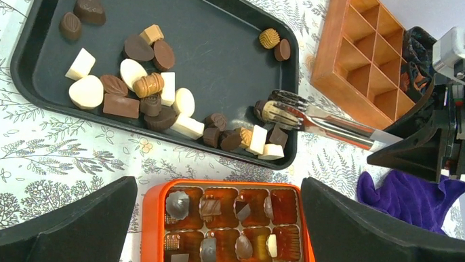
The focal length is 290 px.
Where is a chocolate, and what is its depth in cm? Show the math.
Position in the image: (70, 24)
Endpoints: (64, 37), (77, 17)
Apparent span = √((77 - 64)² + (37 - 17)²) = 24 px
Actual span ≈ 2.5 cm
Distance = focal length · actual span / apparent span = 290 · 2.5 / 24 = 30.2 cm
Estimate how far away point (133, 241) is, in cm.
29.7
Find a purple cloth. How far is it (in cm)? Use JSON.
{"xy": [414, 199], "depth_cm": 53.0}
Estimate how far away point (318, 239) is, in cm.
12.4
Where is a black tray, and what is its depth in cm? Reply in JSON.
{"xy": [230, 71], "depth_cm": 41.2}
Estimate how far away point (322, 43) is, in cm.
52.2
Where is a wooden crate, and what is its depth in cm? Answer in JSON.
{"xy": [356, 76], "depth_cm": 53.9}
